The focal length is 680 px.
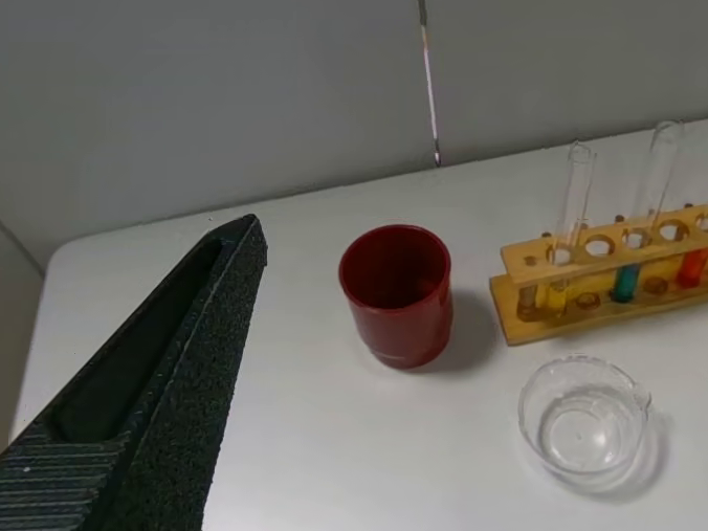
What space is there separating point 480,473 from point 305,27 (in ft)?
1.230

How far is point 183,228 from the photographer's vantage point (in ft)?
2.250

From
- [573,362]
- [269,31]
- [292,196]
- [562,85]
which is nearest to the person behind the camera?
[573,362]

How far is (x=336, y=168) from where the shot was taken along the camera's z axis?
2.243ft

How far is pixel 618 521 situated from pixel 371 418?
19.3 centimetres

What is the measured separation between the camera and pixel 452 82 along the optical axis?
2.018 feet

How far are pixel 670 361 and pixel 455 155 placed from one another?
30.3 cm

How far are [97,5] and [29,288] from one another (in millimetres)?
355

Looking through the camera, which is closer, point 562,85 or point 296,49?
point 296,49

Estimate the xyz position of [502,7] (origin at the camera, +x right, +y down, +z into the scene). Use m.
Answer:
(0.125, -0.218, 0.556)

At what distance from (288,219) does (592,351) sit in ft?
1.011

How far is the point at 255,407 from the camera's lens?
21.56 inches

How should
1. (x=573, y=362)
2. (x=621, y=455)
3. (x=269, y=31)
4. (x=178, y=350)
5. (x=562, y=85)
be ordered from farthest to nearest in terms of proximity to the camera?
(x=562, y=85)
(x=269, y=31)
(x=573, y=362)
(x=621, y=455)
(x=178, y=350)

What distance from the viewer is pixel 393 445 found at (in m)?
0.504

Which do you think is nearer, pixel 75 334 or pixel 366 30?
pixel 366 30

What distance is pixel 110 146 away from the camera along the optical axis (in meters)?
0.640

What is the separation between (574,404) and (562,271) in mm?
104

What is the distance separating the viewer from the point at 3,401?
37.56 inches

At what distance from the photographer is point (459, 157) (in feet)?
2.255

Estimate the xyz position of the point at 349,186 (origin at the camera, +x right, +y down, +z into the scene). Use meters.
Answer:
(-0.002, -0.076, 0.667)

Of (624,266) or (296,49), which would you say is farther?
(296,49)

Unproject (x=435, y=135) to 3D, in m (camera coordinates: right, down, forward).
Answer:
(0.081, -0.128, 0.664)

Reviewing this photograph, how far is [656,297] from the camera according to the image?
520 mm
